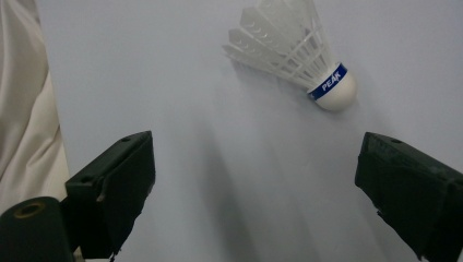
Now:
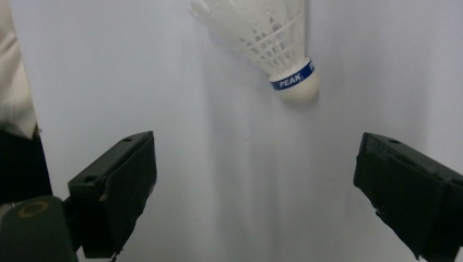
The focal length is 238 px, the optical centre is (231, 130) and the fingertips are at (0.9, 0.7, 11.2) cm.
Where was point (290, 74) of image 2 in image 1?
[326, 78]
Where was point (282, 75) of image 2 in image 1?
[318, 84]
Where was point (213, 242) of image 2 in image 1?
out of view
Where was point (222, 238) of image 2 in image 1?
out of view
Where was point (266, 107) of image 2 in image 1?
[308, 119]
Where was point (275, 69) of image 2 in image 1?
[309, 81]
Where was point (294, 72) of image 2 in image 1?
[329, 75]
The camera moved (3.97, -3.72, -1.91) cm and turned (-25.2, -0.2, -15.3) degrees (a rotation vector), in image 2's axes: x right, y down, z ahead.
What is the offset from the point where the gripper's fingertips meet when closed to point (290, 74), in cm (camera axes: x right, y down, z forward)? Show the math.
Same point in image 1: (326, 78)
Lens distortion: small
Corrected for the turn = (326, 78) rotated by (25.2, 0.2, 15.3) degrees = (374, -15)
Disparity in y = -15 - 74 = -89 px
Pixels from centre = -15 - 130 = -145 px
Depth = (focal length × move down - pixels from centre × move ahead) / disparity = (238 × (-3.72) - (-145) × (-1.91)) / (-89) = (-885.36 - 276.95) / (-89) = -1162.31 / (-89) = 13.1 cm
Right of the camera = (x - centre x) × depth / focal length = (290 - 231) × 13.1 / 238 = 3.2 cm
Down from the camera = (y - centre y) × depth / focal length = (74 - 130) × 13.1 / 238 = -3.1 cm
Offset = (right, down, depth) - fingertips = (3.2, -3.1, 13.1) - (0.9, 0.7, 11.2) = (2.3, -3.8, 1.9) cm
Would closing now pinch that exact spot? no
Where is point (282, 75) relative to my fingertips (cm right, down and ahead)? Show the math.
Same point in image 1: (318, 84)
Lens distortion: small
Corrected for the turn = (318, 84) rotated by (25.2, 0.2, 15.3) degrees = (362, -10)
Disparity in y = -10 - 75 = -85 px
Pixels from centre = -10 - 130 = -140 px
Depth = (focal length × move down - pixels from centre × move ahead) / disparity = (238 × (-3.72) - (-140) × (-1.91)) / (-85) = (-885.36 - 267.4) / (-85) = -1152.76 / (-85) = 13.6 cm
Right of the camera = (x - centre x) × depth / focal length = (282 - 231) × 13.6 / 238 = 2.9 cm
Down from the camera = (y - centre y) × depth / focal length = (75 - 130) × 13.6 / 238 = -3.1 cm
Offset = (right, down, depth) - fingertips = (2.9, -3.1, 13.6) - (0.9, 0.7, 11.2) = (2.0, -3.8, 2.4) cm
Would closing now pinch that exact spot? no
